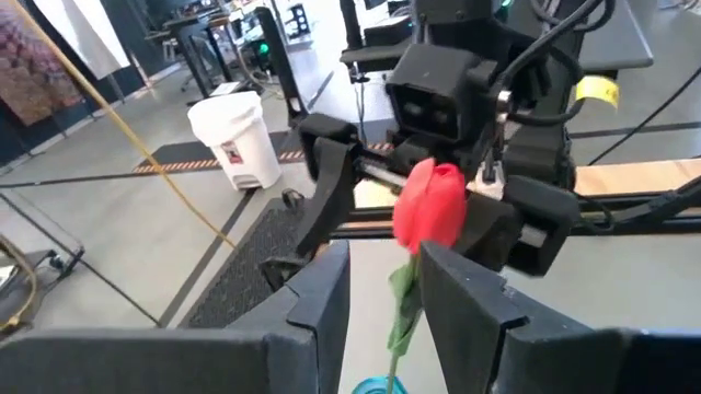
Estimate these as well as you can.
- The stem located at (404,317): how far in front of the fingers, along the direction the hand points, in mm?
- about 40 mm
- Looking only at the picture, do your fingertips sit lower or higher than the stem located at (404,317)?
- higher
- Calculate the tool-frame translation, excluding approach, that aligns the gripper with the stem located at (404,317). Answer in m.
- right by 0.014 m, down by 0.052 m
